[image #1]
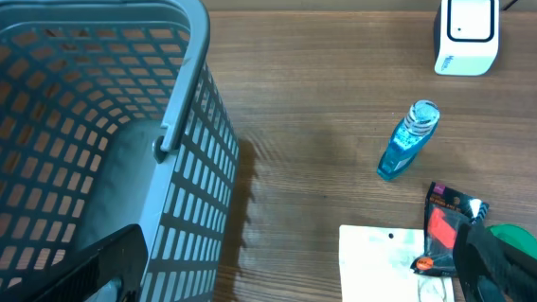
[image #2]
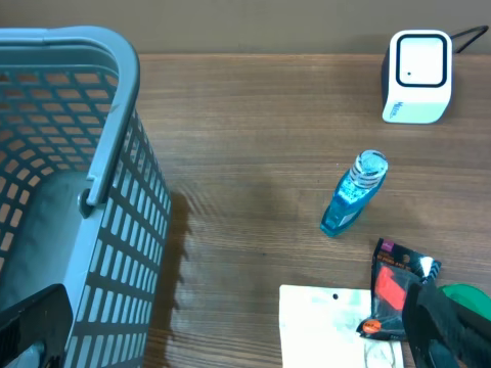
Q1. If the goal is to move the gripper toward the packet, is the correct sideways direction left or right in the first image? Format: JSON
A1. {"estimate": "right"}

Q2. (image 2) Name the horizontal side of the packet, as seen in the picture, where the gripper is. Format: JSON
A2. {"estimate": "left"}

